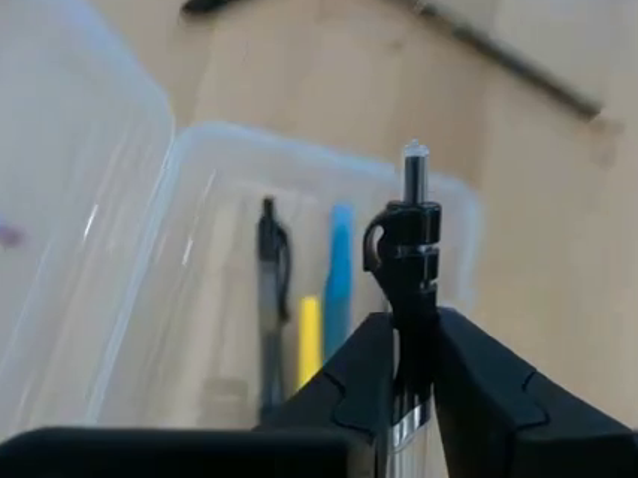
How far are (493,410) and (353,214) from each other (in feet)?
0.56

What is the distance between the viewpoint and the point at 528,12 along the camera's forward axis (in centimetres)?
26.6

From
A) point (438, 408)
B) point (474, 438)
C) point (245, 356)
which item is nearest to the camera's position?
point (474, 438)

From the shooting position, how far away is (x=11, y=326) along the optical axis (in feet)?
0.69

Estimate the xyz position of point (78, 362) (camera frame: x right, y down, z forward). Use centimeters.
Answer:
(-10.0, 5.2, 20.7)

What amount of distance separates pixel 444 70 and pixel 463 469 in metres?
0.22

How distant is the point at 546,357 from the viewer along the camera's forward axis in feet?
0.71

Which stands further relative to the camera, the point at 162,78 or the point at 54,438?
the point at 162,78

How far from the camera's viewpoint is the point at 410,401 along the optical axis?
0.320ft

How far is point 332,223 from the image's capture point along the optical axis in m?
0.23

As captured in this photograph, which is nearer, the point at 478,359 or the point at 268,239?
the point at 478,359

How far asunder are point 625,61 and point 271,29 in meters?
0.20

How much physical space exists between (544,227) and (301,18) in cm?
16.5

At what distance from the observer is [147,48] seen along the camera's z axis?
0.812 ft

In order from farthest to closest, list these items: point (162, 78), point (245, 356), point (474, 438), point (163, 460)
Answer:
point (162, 78) → point (245, 356) → point (474, 438) → point (163, 460)

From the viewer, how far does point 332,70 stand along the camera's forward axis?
0.25 m

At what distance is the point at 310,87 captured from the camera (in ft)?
0.81

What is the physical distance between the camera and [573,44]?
0.26 m

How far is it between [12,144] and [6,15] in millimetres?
70

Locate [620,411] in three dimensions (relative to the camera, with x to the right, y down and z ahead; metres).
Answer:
(0.139, 0.080, 0.211)

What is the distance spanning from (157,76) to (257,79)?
48 mm

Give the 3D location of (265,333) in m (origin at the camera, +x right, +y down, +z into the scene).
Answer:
(-0.023, 0.041, 0.211)

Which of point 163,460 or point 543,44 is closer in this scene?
point 163,460
